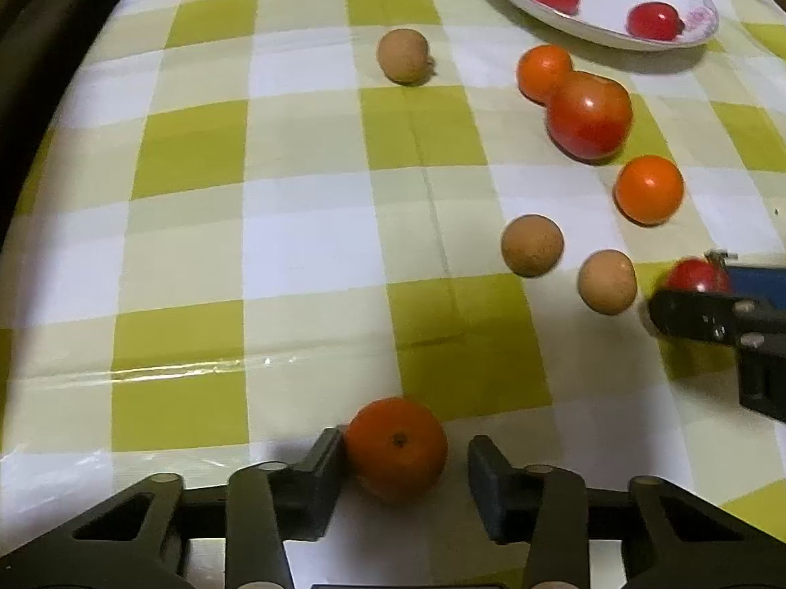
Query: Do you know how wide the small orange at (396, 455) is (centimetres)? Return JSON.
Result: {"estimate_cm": 2.9}
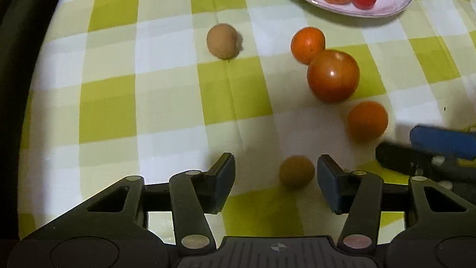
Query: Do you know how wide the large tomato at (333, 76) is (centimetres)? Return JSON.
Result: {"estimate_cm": 4.2}
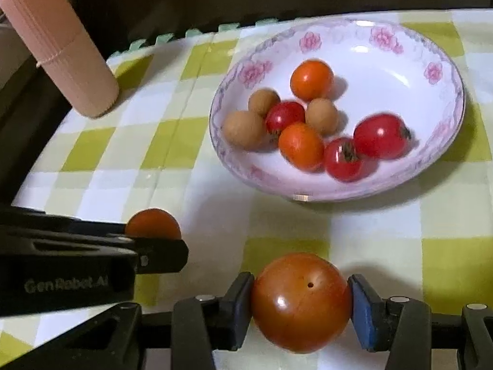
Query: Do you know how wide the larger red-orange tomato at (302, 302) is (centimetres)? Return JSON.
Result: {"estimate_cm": 3.6}
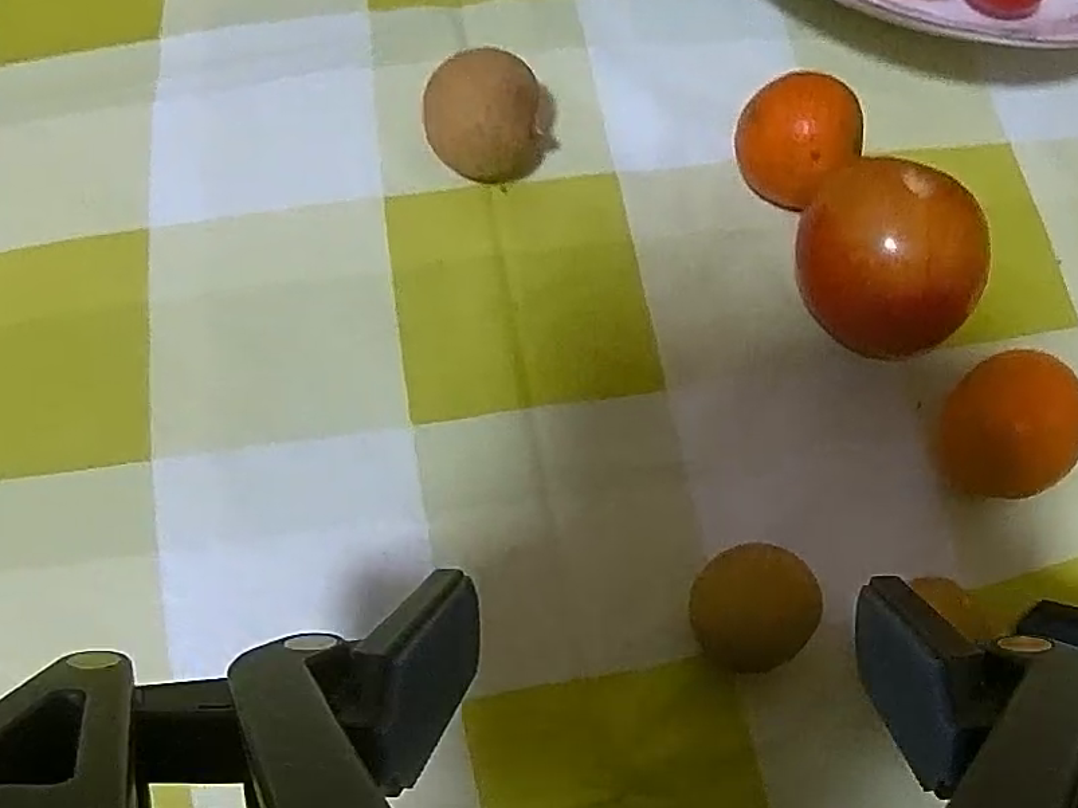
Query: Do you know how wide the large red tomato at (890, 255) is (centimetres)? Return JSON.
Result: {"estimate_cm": 4.3}
